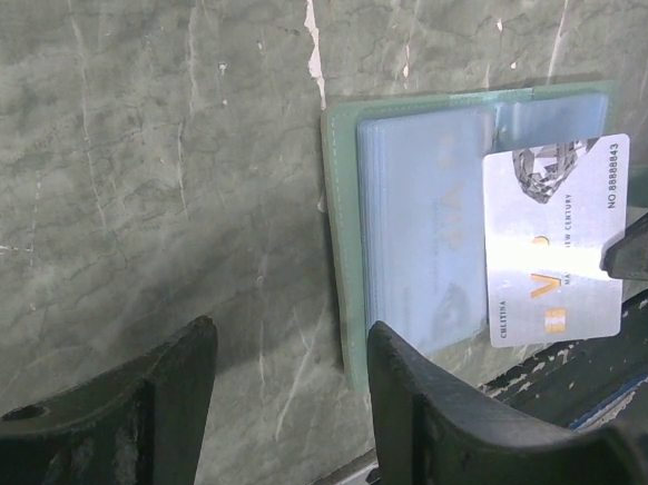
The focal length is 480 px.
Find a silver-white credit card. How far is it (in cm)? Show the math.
Pixel: (551, 239)
Endpoints: (484, 243), (608, 238)
Size in pixels = sqrt((608 - 484)^2 + (243 - 238)^2) = 124 px
Actual size: about 4.9 cm
Distance = focal length * actual size / size in pixels = 480 * 4.9 / 124 = 19.0 cm
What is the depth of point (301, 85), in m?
0.15
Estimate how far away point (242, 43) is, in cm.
13.8
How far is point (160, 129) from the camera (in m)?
0.13
